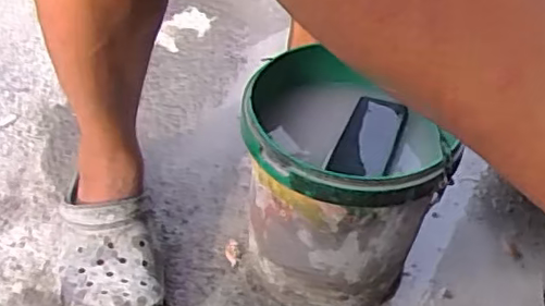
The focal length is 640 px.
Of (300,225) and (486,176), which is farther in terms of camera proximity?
(486,176)

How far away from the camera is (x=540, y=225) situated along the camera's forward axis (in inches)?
32.66

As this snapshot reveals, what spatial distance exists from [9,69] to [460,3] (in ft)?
3.033

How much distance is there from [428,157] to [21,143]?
55.6cm

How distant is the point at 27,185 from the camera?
83.9 cm

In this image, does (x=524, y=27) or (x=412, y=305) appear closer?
(x=524, y=27)

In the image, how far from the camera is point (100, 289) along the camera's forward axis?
2.249 feet

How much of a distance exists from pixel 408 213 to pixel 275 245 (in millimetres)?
148

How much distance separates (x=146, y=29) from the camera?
2.045ft

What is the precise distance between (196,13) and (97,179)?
20.66 inches

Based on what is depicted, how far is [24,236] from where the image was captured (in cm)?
78.3

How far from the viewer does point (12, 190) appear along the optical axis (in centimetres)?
82.8

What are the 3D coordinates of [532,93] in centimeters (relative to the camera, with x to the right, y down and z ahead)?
(9.7, -2.2, 24.2)

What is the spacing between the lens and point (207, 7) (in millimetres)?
1192

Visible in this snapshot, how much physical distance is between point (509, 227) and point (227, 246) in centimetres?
36.9

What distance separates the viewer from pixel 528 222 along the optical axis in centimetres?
84.1

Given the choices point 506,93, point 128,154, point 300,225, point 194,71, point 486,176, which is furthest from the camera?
point 194,71

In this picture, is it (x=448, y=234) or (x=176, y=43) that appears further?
(x=176, y=43)

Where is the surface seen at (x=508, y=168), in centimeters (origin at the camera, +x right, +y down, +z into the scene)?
(9.5, 0.6, 26.1)

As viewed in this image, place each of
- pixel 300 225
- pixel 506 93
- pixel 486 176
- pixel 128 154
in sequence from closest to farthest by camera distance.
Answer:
pixel 506 93 < pixel 300 225 < pixel 128 154 < pixel 486 176

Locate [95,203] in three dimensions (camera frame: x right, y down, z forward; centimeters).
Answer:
(-20.6, 5.8, 74.0)

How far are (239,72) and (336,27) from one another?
31.38 inches

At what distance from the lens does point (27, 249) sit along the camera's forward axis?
771 mm
